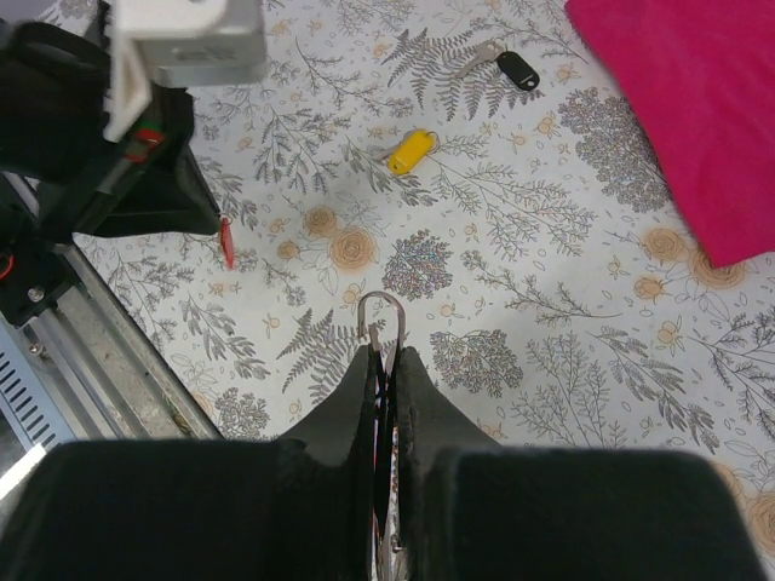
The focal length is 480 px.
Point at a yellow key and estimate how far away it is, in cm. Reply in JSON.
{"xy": [420, 142], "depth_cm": 42.3}
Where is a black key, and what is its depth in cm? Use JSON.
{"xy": [510, 61], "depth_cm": 43.7}
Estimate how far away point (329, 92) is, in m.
0.460
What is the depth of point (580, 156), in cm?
40.3
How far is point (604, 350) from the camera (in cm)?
35.4
